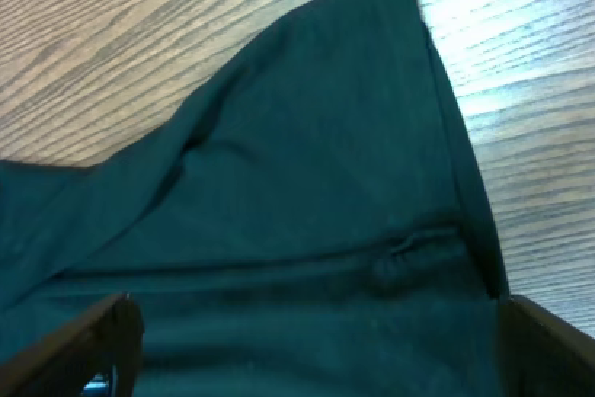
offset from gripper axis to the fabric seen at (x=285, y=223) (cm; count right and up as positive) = (-2, -10)
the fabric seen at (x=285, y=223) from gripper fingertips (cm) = 20
